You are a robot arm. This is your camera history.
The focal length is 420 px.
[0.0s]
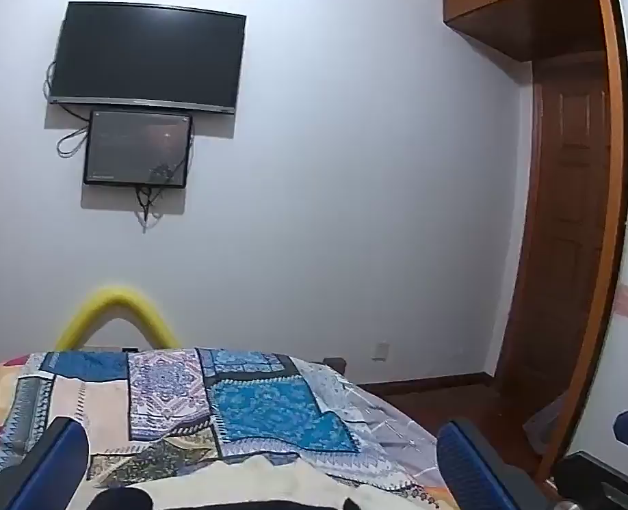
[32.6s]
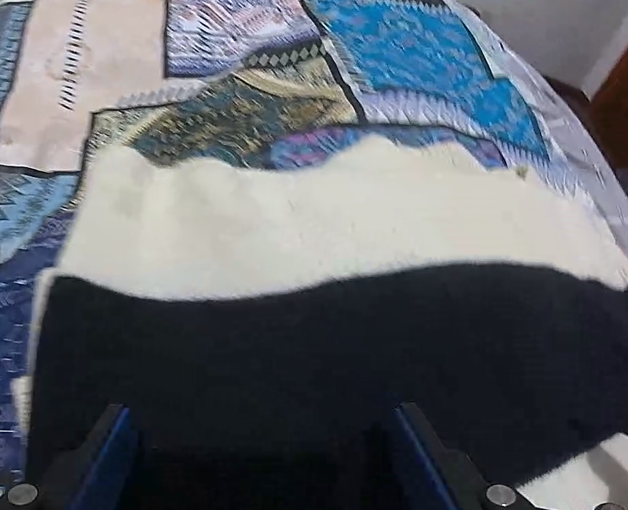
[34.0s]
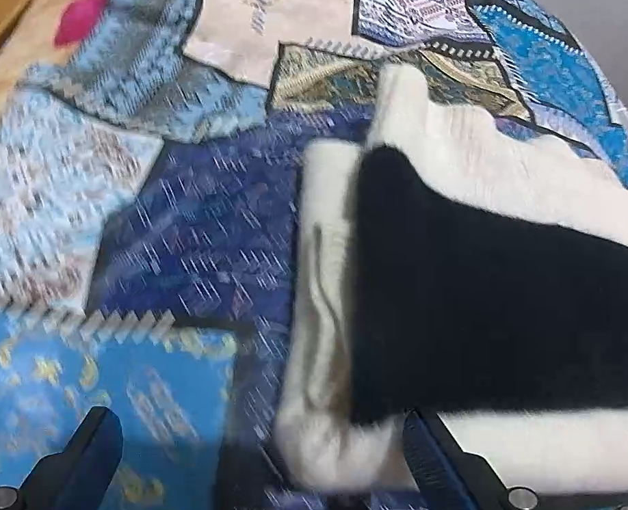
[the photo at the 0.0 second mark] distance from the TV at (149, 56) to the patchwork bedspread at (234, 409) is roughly 4.4 feet
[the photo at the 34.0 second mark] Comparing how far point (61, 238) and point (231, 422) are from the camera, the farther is point (61, 238).
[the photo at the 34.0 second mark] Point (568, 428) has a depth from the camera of 0.4 feet.
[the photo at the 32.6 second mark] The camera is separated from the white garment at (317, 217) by 0.7 feet.
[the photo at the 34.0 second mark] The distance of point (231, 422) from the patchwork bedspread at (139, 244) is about 0.3 feet.
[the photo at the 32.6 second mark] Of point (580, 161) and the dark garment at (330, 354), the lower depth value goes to the dark garment at (330, 354).
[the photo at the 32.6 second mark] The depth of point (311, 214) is 0.7 feet.
